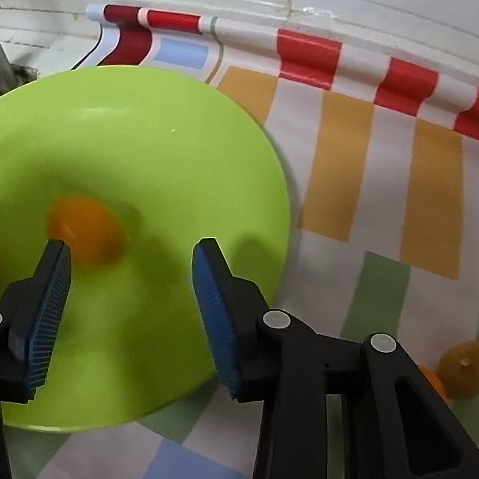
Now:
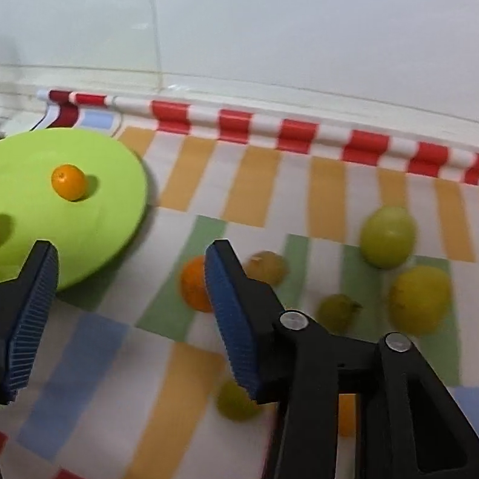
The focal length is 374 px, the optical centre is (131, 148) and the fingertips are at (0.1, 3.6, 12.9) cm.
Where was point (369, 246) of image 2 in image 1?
out of view
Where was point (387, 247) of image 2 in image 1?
out of view
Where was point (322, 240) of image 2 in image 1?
out of view
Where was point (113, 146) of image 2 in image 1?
[209, 99]
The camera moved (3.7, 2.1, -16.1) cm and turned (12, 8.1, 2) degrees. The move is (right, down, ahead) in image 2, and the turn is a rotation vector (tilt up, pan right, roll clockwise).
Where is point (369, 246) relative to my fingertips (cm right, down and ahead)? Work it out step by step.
Match in image 1: out of view, so can't triangulate
Estimated depth ≈ 23.5 cm
Right of the camera ≈ 18.0 cm
Down from the camera ≈ 7.4 cm
Offset = (right, down, depth) - fingertips = (18.0, 7.4, 23.5) - (0.1, 3.6, 12.9) = (17.9, 3.8, 10.6) cm
Is that point where the fingertips would close? no
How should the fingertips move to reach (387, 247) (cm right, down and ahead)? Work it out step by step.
Match in image 1: out of view, so can't triangulate
Estimated depth ≈ 22.2 cm
Right of the camera ≈ 18.9 cm
Down from the camera ≈ 7.3 cm
Offset = (right, down, depth) - fingertips = (18.9, 7.3, 22.2) - (0.1, 3.6, 12.9) = (18.8, 3.7, 9.3) cm
Is that point where the fingertips would close? no
